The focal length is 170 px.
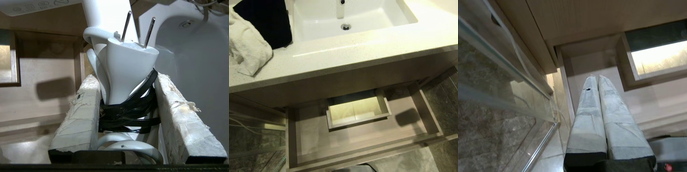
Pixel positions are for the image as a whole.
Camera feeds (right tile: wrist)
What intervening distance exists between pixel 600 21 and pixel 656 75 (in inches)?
11.08

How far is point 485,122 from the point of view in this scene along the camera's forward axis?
2.728ft

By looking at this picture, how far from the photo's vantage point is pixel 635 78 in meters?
0.559

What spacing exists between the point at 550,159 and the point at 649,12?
740mm

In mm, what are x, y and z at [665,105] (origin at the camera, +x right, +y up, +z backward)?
(386, -82, -653)

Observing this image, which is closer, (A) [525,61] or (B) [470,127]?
(A) [525,61]

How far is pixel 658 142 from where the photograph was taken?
2.094ft

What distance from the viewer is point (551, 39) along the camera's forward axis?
20.20 inches

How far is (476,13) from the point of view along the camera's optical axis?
0.293 metres

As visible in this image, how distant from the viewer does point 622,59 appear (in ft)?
2.072

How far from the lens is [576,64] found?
689 mm

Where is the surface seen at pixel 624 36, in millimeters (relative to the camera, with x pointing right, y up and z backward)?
(190, 182, -588)

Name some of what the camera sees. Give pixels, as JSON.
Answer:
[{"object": "glass door", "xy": [482, 71]}]

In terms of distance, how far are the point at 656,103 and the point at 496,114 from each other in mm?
757

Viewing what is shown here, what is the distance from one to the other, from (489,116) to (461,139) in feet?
0.529

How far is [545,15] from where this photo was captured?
0.392m

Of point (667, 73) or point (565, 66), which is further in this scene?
point (565, 66)

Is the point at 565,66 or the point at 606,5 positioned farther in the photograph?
the point at 565,66
